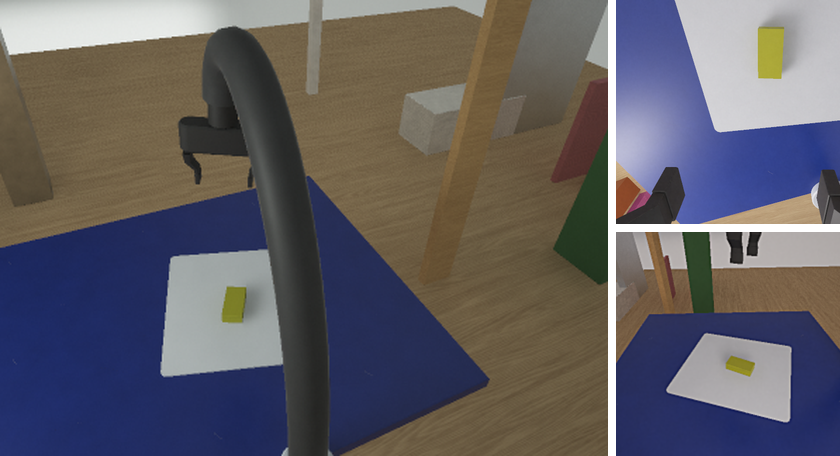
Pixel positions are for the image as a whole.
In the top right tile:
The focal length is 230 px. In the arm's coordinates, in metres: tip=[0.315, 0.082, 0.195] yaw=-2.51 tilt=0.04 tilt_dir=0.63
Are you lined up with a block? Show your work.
Block: at (770, 52)
Spot straight below the gripper: (769, 55)
Gap right in the picture ≈ 0.001 m
Gap up in the picture ≈ 0.006 m
Picture right, in the arm's axes = (cos(yaw), sin(yaw)) = (cos(-2.51), sin(-2.51)) = (-0.807, -0.590)
Picture up, in the arm's axes = (-sin(yaw), cos(yaw)) = (0.590, -0.807)
Move = gap right · picture right + gap up · picture up = 0.001 · (-0.807, -0.590) + 0.006 · (0.590, -0.807) = (0.003, -0.005) m
Target = tip + move = (0.315, 0.082) + (0.003, -0.005) = (0.318, 0.077) m
Distance to move = √(0.003² + (-0.005)²) = 0.006 m
Lined up (within 0.02 m)? 0.006 < 0.02, so yes
